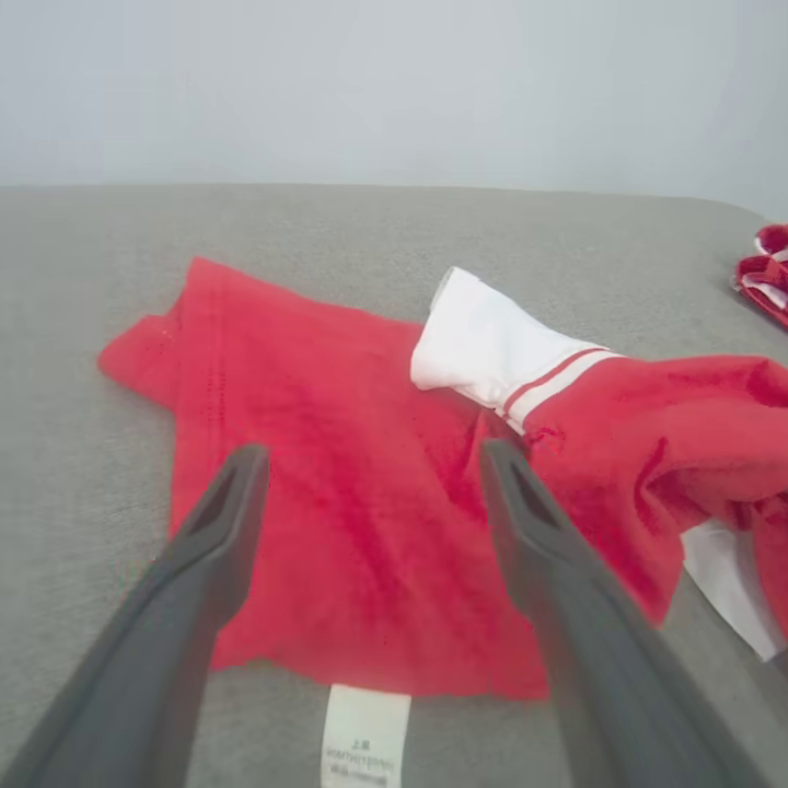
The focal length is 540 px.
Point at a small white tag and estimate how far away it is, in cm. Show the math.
Location: (366, 715)
Endpoints: (324, 735), (402, 745)
Size in pixels = sqrt((402 - 324)^2 + (745 - 735)^2) = 79 px
Real size ≈ 2.6 cm
Distance = focal length * real size / size in pixels = 540 * 2.6 / 79 = 17.8 cm
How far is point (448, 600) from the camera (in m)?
0.179
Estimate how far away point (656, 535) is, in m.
0.187
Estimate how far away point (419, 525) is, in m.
0.185
